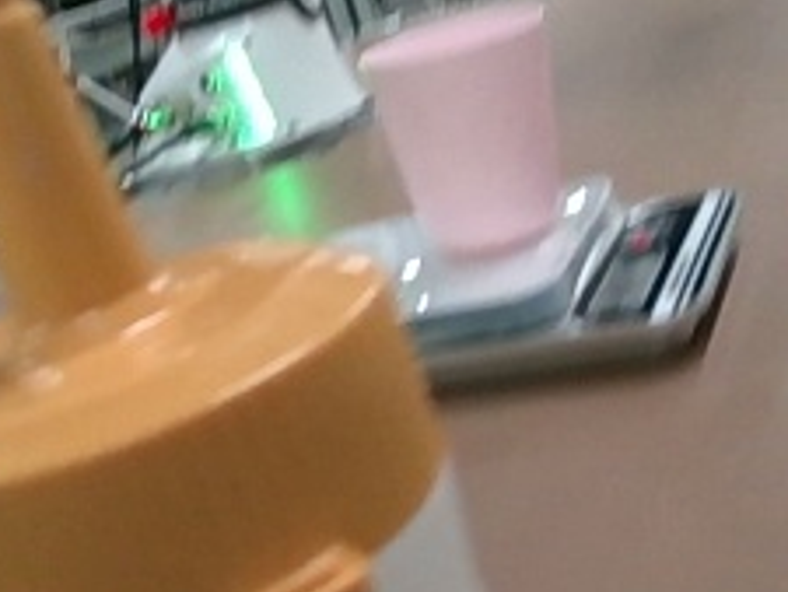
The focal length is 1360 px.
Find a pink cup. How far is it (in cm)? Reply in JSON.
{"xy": [464, 82], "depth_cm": 51.6}
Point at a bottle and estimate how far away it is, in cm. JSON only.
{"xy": [152, 509], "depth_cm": 10.0}
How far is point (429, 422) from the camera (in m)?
0.121
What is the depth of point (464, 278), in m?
0.534
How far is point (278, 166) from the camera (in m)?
1.079
